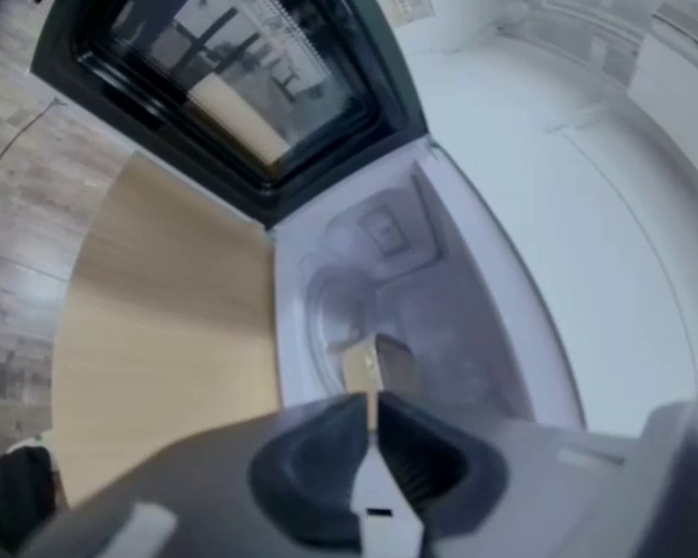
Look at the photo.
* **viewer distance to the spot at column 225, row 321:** 191 millimeters
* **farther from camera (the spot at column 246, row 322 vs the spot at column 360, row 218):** the spot at column 360, row 218
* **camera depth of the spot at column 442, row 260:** 395 millimeters
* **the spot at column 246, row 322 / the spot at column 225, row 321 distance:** 24 millimeters
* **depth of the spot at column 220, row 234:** 219 millimeters
